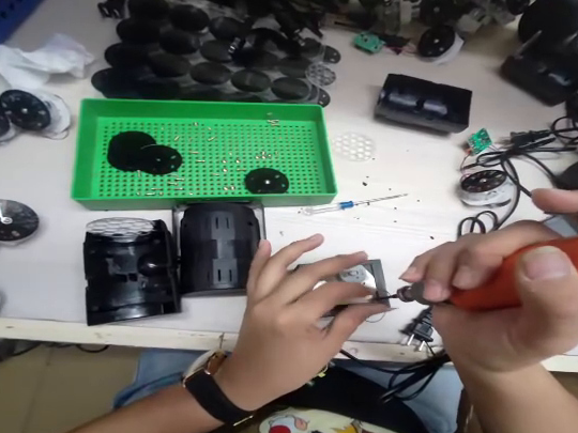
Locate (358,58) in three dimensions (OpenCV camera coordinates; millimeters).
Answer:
(94, -276, 499)

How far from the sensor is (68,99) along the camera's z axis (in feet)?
1.364

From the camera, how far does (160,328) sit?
0.980ft

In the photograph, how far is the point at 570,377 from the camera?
1.441 feet

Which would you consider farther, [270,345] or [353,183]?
[353,183]

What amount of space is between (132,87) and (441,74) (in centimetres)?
39.9

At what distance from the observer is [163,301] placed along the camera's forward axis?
27.6 centimetres

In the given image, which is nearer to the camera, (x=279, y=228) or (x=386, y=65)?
(x=279, y=228)

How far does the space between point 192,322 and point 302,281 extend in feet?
0.470

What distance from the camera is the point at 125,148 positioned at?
38.6cm

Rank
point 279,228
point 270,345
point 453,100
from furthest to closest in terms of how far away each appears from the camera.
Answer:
point 453,100
point 279,228
point 270,345

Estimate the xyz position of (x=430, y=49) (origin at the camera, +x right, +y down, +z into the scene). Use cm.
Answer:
(19.1, -29.2, 49.6)

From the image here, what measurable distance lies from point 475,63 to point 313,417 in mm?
617

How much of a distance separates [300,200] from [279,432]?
0.270 metres

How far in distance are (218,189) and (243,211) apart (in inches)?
1.87

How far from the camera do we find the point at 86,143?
36.9 centimetres

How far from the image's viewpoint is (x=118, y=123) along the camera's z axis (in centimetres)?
40.3

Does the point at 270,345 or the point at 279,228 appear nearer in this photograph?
the point at 270,345

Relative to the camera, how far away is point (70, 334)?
0.956 ft

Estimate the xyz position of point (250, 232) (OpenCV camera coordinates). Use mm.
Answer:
(-36, 20, 327)

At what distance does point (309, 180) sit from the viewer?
0.385m

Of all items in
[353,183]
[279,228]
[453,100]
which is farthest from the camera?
[453,100]

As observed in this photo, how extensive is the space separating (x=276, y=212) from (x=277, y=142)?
0.109 m
